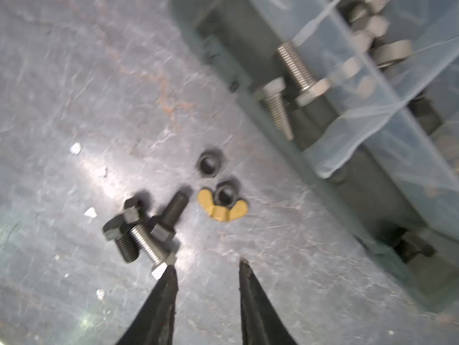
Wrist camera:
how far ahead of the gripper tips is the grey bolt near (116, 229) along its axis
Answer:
6.9 centimeters
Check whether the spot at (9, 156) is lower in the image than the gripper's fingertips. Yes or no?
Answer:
no
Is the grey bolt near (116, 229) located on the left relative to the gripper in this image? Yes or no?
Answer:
yes
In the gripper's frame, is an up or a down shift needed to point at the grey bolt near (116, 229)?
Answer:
down
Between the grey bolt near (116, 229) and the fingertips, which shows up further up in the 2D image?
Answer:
the grey bolt near (116, 229)
